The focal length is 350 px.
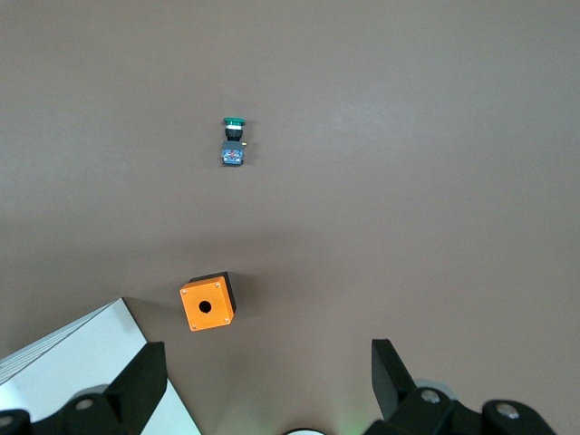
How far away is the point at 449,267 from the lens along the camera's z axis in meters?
0.64

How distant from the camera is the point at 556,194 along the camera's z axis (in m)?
0.61

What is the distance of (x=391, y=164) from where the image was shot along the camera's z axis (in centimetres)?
61.7

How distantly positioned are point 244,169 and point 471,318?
0.51m

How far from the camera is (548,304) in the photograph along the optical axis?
0.64 m

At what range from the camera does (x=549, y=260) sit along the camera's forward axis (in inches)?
24.89

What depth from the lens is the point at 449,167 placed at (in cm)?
61.4

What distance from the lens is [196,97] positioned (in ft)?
2.00

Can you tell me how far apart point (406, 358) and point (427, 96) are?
0.48 m

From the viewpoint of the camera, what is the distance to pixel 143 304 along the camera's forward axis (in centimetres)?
66.8

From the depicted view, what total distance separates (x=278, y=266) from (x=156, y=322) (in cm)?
26.2

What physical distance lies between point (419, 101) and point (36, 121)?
679mm

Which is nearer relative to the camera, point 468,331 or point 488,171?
point 488,171

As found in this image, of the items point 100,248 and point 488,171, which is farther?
point 100,248

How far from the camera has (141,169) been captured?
24.86 inches

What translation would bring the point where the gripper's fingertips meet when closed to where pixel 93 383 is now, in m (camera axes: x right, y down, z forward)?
(-0.274, 0.177, 0.335)

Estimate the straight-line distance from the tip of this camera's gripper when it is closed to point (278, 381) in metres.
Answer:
0.58

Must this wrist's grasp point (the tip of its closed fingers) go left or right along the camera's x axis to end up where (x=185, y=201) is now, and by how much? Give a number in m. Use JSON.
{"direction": "left", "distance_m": 0.183}

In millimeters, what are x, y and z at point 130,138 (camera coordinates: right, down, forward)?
(-288, -144, 624)

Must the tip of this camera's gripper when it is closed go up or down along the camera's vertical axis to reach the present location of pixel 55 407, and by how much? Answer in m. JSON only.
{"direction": "down", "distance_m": 0.172}

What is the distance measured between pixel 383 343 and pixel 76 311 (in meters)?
0.71

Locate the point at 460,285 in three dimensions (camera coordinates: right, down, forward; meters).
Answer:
(0.312, 0.124, 0.645)

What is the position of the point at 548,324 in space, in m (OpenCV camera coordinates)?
(0.480, 0.198, 0.650)

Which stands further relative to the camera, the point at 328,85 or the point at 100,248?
the point at 100,248

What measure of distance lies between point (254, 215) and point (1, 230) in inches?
18.94
